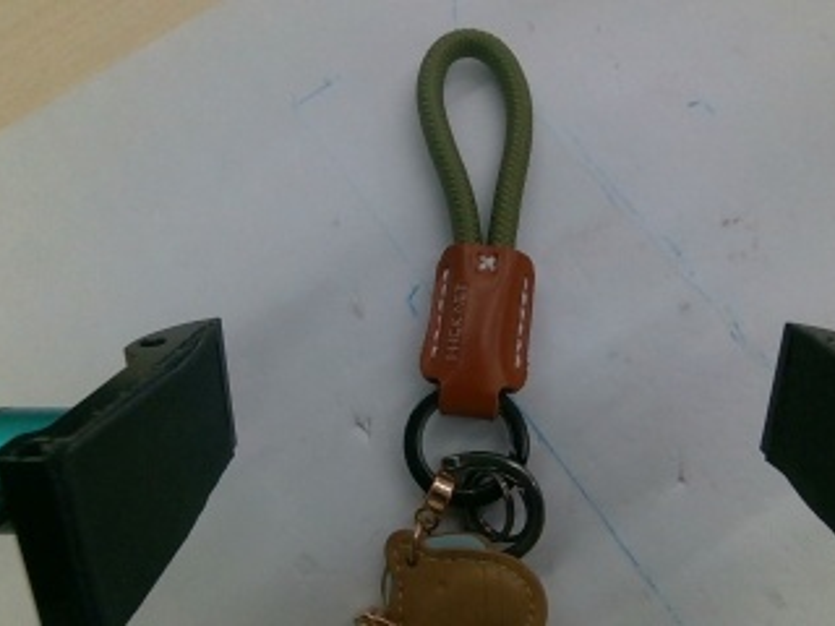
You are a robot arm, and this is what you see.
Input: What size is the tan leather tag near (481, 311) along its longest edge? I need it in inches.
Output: 1.5 in
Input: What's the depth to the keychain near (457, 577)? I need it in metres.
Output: 0.116 m
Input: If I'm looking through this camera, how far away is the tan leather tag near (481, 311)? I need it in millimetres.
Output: 127 mm
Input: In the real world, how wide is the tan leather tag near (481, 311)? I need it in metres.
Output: 0.022 m
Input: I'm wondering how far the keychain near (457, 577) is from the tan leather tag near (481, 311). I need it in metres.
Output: 0.056 m
